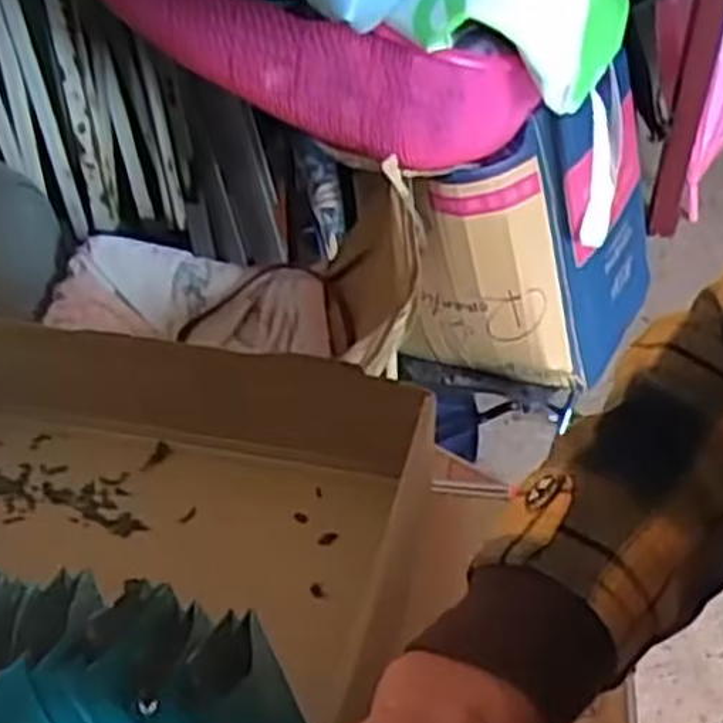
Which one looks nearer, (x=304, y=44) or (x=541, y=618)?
(x=541, y=618)

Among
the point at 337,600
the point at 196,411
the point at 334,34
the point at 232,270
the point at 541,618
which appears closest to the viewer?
the point at 541,618

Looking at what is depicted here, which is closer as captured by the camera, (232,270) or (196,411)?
(196,411)

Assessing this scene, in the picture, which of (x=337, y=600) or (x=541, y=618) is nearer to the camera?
(x=541, y=618)

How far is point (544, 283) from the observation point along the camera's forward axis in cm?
122.9

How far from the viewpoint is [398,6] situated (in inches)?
36.60

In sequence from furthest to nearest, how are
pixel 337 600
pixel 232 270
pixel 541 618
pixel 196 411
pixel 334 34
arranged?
1. pixel 232 270
2. pixel 334 34
3. pixel 196 411
4. pixel 337 600
5. pixel 541 618

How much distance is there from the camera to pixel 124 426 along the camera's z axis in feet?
2.134

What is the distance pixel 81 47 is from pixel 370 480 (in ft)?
3.511

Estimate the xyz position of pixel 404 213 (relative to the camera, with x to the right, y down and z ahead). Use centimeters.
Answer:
(4.8, -14.8, 106.0)

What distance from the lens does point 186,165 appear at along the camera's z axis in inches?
69.08

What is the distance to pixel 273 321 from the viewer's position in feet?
4.248

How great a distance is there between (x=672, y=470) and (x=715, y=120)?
2.131 metres

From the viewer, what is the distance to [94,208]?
5.291 feet

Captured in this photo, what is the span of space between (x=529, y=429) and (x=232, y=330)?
613 millimetres

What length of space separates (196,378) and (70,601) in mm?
241

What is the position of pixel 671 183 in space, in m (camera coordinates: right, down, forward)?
(0.708, -0.399, 2.261)

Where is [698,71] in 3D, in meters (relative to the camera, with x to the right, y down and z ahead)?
(0.746, -0.631, 2.214)

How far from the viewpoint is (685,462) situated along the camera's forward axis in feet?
1.050

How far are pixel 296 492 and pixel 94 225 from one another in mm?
1118

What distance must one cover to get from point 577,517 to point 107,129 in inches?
54.92

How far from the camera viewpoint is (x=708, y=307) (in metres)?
0.356

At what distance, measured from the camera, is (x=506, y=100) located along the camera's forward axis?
3.449 feet
